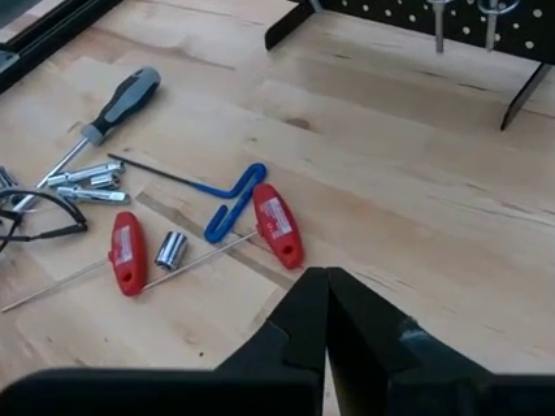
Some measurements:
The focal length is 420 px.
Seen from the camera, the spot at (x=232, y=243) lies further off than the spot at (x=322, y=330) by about 25 centimeters.
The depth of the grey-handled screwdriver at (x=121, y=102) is 43 centimeters.
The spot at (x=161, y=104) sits 45 centimeters from the camera.
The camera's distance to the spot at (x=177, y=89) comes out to 46 centimeters.
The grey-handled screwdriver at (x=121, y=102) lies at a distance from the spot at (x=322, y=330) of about 42 centimeters.
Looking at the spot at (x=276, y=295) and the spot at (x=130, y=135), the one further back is the spot at (x=130, y=135).
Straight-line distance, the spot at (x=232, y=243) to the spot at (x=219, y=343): 8 centimeters.
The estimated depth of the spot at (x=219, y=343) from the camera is 27 centimeters.
